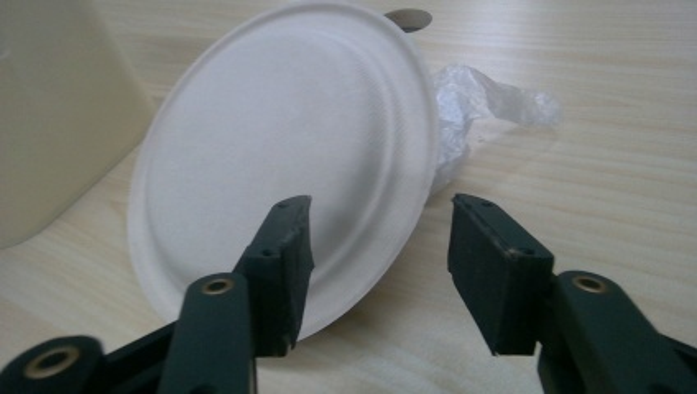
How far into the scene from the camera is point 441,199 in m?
0.190

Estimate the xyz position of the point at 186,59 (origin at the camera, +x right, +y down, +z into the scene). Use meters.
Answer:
(-0.153, -0.130, 0.336)

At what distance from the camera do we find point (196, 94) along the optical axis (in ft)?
0.589

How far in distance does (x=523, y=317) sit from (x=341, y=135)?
0.313 ft

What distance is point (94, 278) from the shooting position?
0.189m

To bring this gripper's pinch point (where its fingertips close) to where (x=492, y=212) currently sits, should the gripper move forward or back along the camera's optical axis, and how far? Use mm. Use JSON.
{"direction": "back", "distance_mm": 24}

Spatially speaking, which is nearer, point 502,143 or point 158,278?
point 158,278

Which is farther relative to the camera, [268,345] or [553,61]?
[553,61]

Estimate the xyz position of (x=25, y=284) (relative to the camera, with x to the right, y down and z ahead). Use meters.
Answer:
(-0.175, 0.048, 0.192)

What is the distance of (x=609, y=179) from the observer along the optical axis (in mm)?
183

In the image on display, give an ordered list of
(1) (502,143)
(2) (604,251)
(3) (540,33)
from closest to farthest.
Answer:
(2) (604,251) < (1) (502,143) < (3) (540,33)

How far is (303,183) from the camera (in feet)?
0.470

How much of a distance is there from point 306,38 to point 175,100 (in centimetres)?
7.9

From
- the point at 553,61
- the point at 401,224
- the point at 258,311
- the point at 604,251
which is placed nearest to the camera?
the point at 258,311

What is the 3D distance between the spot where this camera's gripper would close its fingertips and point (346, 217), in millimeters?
27

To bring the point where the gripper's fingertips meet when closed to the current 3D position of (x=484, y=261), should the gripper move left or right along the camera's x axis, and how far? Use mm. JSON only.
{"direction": "right", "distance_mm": 22}

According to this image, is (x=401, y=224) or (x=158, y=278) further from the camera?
(x=158, y=278)

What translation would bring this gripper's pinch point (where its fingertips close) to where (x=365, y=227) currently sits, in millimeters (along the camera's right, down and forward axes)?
(-2, 5, 25)

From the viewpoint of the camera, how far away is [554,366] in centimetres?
6.6

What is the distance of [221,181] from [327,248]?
60 mm

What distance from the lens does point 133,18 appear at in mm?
425

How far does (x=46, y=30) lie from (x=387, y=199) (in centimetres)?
20.6

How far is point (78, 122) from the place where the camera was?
21.8 cm

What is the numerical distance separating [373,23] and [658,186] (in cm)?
16.1

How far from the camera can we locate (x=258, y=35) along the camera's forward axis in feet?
0.581

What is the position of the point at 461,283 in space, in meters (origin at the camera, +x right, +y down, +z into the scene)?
(0.030, 0.023, 0.094)

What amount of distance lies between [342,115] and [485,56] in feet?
0.585
